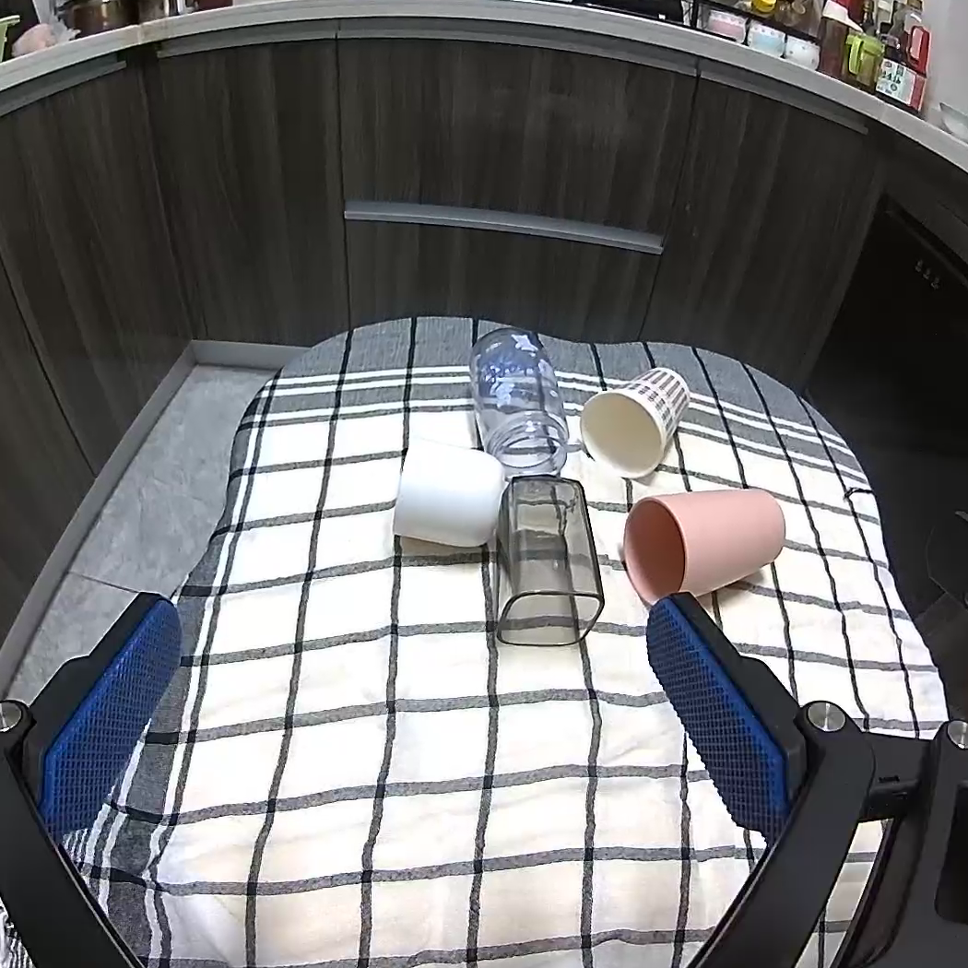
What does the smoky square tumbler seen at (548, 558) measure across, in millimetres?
~59 mm.
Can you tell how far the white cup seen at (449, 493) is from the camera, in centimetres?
~34.8 cm.
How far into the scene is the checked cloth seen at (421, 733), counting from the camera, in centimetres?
~29.0 cm.
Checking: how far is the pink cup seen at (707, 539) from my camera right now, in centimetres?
~31.1 cm.
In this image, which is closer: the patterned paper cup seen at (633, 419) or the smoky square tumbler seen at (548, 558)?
The smoky square tumbler.
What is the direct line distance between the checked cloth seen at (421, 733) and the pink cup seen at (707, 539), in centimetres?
~20.6 cm.
